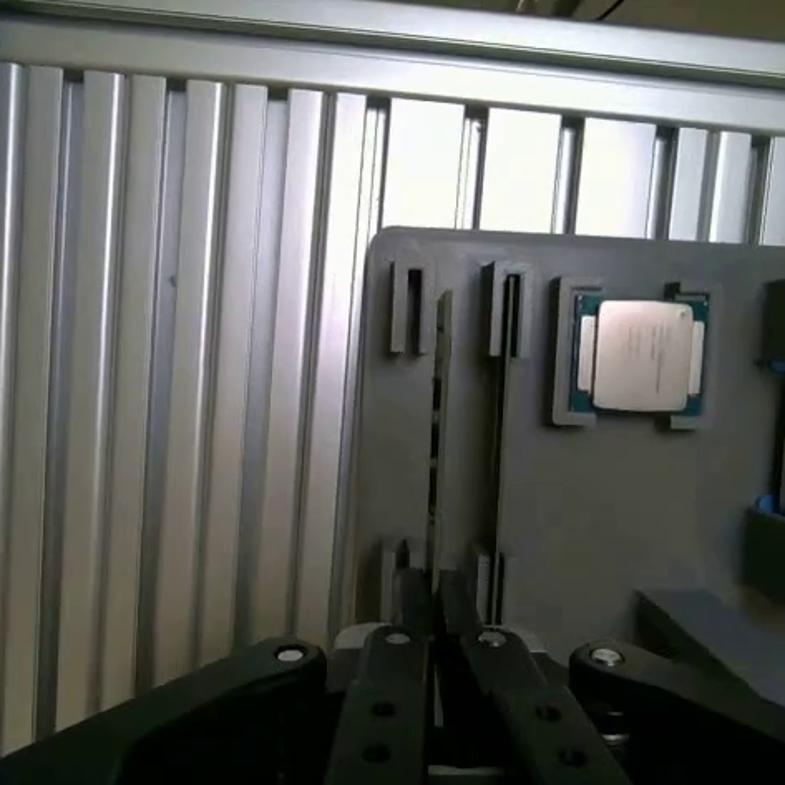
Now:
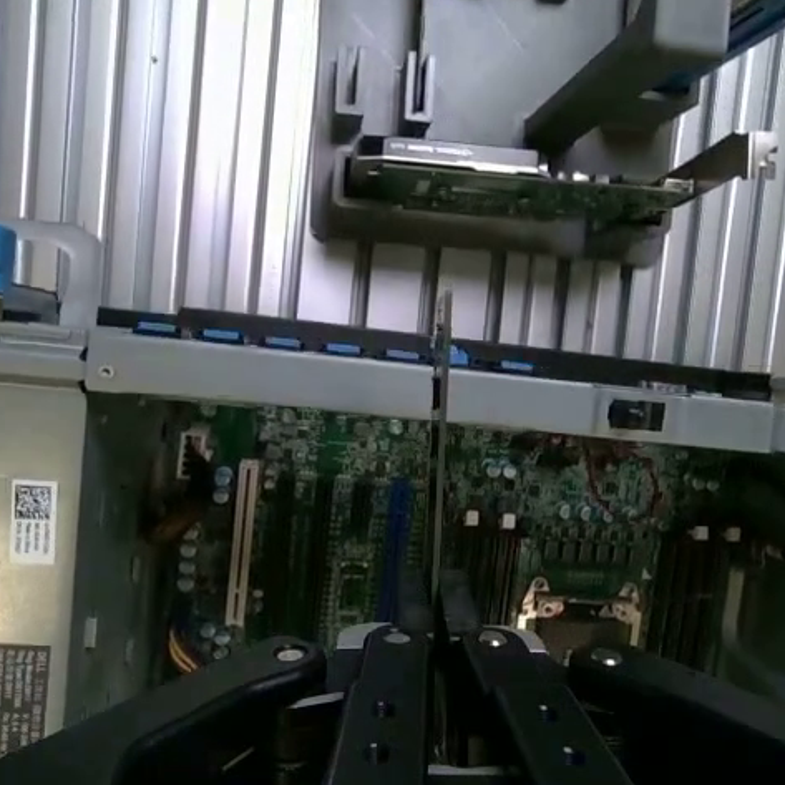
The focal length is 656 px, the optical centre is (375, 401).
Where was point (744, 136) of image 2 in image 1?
out of view
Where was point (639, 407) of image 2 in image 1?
out of view
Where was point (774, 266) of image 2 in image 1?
out of view
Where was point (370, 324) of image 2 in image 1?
out of view
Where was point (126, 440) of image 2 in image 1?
out of view
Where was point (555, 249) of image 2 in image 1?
hidden
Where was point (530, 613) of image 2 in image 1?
out of view
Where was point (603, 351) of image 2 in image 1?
out of view
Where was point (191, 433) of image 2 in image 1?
out of view
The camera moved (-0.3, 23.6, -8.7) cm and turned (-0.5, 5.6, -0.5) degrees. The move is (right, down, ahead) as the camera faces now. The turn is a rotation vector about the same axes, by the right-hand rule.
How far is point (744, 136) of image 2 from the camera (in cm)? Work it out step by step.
Match in image 1: out of view, so can't triangulate
Depth: about 26.2 cm
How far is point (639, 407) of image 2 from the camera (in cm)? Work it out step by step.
Match in image 1: out of view, so can't triangulate
Depth: about 21.7 cm
